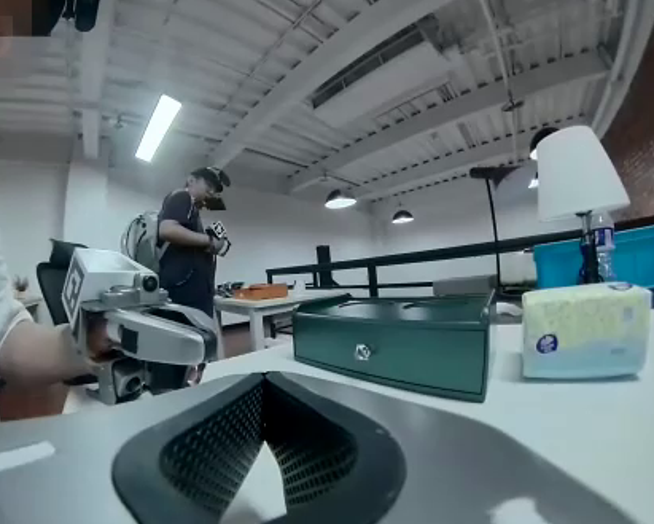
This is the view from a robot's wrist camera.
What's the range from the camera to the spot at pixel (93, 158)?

The depth is 77.0 inches.

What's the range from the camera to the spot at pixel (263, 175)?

The depth is 154.4 inches.

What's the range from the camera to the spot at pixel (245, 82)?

The depth is 79.3 inches.

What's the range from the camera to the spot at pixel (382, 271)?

The depth is 175.6 inches.

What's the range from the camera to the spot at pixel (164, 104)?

The depth is 56.4 inches.

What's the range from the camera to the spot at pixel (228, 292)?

The depth is 55.8 inches.

